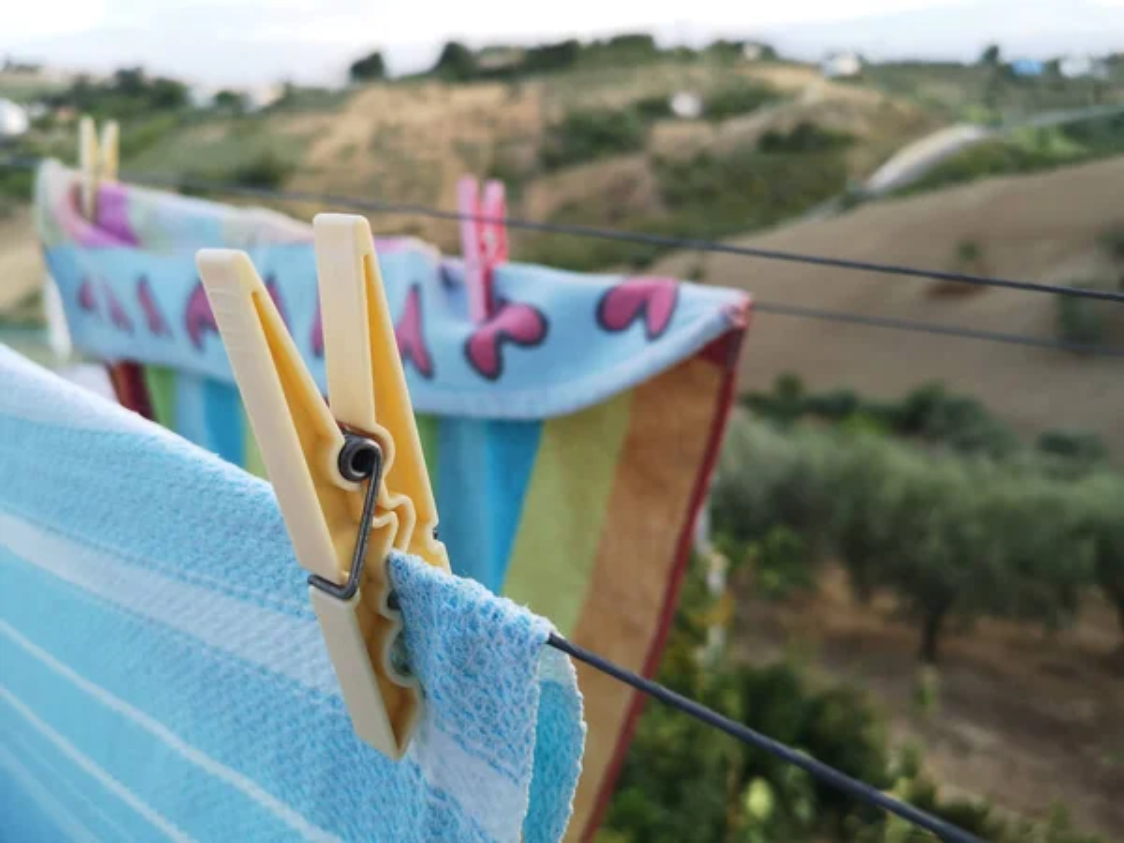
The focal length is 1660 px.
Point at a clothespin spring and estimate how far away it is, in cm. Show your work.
Pixel: (356, 471)
Endpoints: (343, 600), (366, 437)
Span in pixels = √((366 − 343)² + (600 − 437)²) = 165 px
True span ≈ 2.2 cm
Depth = focal length × true span / span in pixels = 1660 × 2.2 / 165 = 22.1 cm
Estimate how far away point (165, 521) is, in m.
0.228
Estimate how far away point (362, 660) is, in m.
0.222
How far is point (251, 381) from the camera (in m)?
0.220
